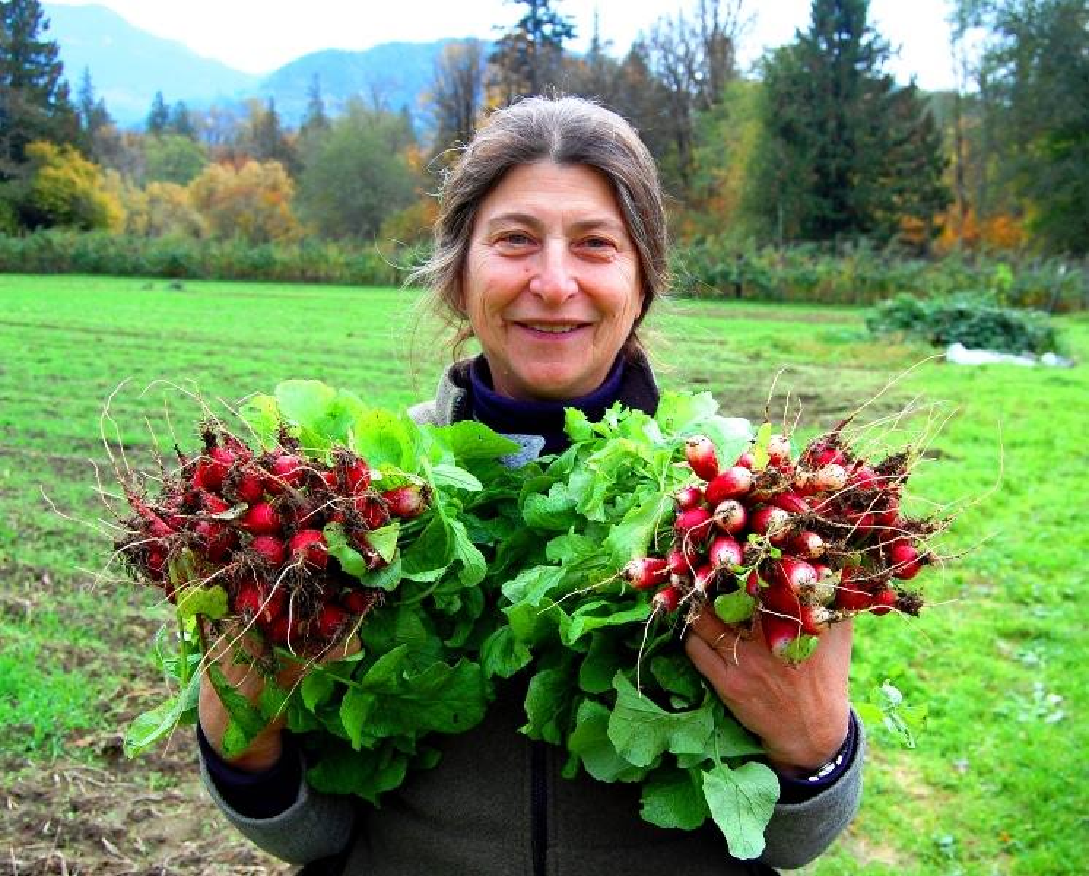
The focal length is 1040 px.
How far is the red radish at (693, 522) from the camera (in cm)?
56.8
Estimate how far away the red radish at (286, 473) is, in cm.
59.7
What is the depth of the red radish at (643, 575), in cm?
57.5
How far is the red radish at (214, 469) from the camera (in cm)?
60.7
